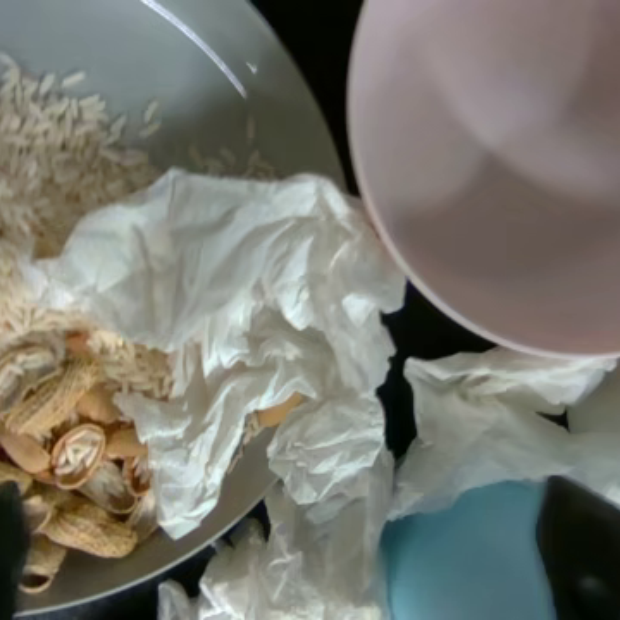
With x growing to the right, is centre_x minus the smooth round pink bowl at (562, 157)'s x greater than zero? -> no
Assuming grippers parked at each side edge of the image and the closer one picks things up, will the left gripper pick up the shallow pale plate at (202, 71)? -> yes
